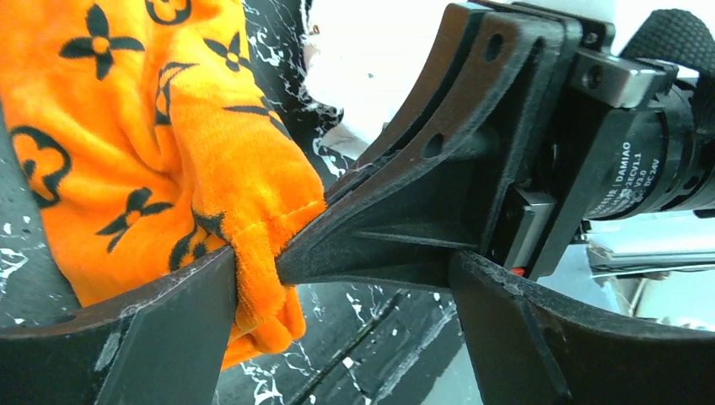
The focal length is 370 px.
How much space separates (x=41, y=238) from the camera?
10.31 inches

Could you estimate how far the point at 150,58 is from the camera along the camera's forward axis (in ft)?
0.88

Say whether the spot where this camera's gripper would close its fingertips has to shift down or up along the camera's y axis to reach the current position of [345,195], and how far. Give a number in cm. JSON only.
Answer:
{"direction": "up", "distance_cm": 2.2}

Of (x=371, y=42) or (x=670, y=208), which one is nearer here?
(x=670, y=208)

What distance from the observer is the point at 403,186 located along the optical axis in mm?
126

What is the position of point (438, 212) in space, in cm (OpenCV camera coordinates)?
(3.3, 0.2, 13.7)

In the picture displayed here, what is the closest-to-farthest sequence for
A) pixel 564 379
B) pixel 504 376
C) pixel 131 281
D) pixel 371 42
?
1. pixel 564 379
2. pixel 504 376
3. pixel 131 281
4. pixel 371 42

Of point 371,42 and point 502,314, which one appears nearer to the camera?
point 502,314

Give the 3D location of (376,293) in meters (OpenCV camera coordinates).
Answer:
(0.031, 0.105, 0.439)

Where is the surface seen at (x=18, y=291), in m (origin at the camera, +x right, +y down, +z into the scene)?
(-0.231, 0.059, 0.250)

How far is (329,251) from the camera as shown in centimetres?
14.0

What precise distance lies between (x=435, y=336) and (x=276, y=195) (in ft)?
1.33

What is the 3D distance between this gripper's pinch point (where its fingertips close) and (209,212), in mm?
60

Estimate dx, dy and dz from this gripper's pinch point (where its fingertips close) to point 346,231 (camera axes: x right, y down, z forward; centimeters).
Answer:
(0.1, -0.8, -1.3)

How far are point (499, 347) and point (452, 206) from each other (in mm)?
54

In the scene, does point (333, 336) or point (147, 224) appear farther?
point (333, 336)

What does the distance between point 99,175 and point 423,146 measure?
0.759 feet

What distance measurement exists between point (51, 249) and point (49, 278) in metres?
0.02

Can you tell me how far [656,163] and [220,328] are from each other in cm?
16.0

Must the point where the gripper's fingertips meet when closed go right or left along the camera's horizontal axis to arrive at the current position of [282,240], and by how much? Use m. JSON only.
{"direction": "left", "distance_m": 0.024}

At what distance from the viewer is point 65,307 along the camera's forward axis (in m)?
0.26

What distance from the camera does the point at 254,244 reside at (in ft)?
0.46

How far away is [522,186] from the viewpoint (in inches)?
4.75

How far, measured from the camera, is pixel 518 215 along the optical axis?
119mm

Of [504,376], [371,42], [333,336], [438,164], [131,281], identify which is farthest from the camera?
[333,336]

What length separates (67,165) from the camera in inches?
9.60

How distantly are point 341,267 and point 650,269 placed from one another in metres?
0.77
